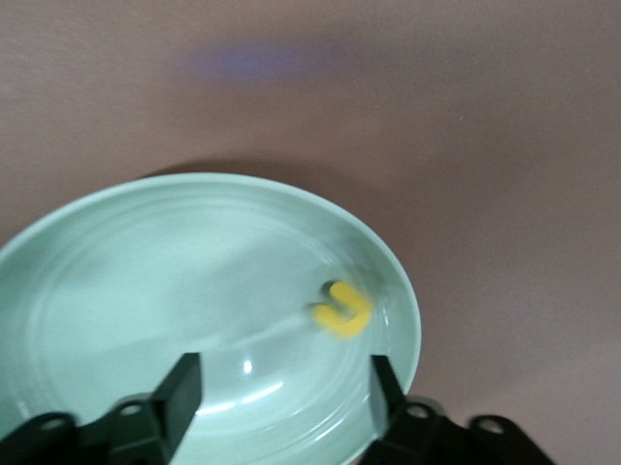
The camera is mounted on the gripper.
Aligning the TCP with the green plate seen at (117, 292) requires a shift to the left.
